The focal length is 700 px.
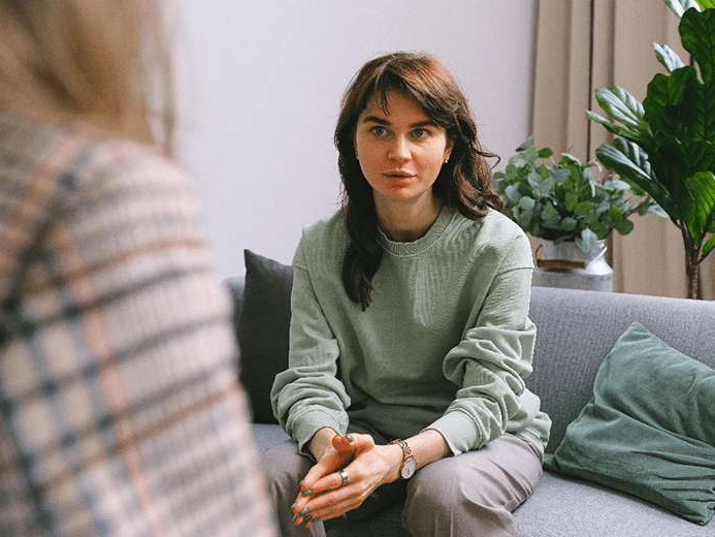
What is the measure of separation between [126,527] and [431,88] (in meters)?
1.18

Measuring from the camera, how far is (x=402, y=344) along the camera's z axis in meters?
1.42

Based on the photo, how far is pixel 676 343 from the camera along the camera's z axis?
1.51m

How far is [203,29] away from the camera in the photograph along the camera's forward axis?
232 cm

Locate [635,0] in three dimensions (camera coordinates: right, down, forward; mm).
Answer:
(1111, -1072, 2809)

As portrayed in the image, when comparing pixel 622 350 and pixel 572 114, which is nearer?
pixel 622 350

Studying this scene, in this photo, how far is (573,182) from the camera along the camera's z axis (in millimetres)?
1982

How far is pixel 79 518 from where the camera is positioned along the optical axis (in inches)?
11.4

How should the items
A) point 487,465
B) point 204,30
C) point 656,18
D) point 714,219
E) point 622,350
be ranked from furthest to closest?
point 656,18 > point 204,30 > point 714,219 > point 622,350 > point 487,465

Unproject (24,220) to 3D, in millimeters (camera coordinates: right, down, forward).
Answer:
(-134, -19, 284)

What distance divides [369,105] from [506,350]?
0.55 metres

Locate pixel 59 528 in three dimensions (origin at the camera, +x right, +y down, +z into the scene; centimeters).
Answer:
(-12, 11, 29)

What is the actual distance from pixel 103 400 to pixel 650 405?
4.37 ft

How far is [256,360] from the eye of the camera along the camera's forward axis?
1.92m

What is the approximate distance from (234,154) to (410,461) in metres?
1.53

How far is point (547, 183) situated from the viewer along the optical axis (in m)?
1.98

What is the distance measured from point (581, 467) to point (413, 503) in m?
0.45

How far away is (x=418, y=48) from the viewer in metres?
3.01

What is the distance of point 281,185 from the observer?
2603 millimetres

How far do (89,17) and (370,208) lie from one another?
4.06ft

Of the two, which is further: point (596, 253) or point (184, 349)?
point (596, 253)

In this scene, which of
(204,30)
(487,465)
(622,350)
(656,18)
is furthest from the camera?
(656,18)

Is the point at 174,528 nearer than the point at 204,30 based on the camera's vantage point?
Yes
